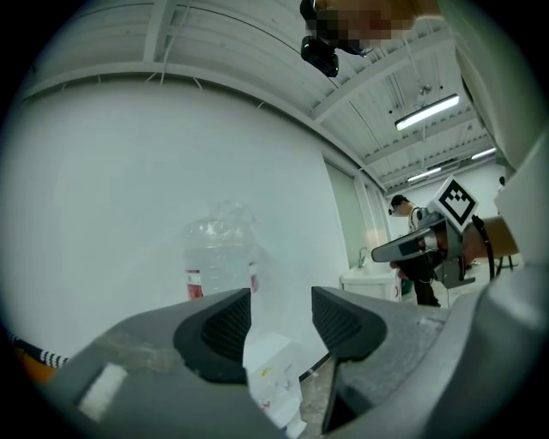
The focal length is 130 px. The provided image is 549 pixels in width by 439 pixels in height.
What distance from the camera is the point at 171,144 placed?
1.979 feet

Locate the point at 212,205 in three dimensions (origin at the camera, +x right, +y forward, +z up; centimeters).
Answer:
(-36.4, 69.4, 10.4)

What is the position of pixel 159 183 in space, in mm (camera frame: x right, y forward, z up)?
(-625, 544, 214)

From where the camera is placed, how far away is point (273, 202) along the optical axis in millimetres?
946

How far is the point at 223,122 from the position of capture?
0.856m

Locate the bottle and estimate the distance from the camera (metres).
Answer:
(218, 258), 0.342 metres

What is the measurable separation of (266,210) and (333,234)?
0.816 m

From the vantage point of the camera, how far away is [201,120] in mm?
746

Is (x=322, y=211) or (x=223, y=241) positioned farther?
(x=322, y=211)

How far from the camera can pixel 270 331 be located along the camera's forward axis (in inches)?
27.21

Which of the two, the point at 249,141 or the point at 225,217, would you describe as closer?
the point at 225,217

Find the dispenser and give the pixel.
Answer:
(274, 376)

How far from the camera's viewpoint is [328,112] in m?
1.205

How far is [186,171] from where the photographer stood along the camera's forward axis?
642 mm

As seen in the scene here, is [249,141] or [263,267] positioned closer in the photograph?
[263,267]

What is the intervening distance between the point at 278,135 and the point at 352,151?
1.899 m

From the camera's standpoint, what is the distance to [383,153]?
2038 millimetres

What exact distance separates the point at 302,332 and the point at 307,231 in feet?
2.682

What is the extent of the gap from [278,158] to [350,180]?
6.631 ft
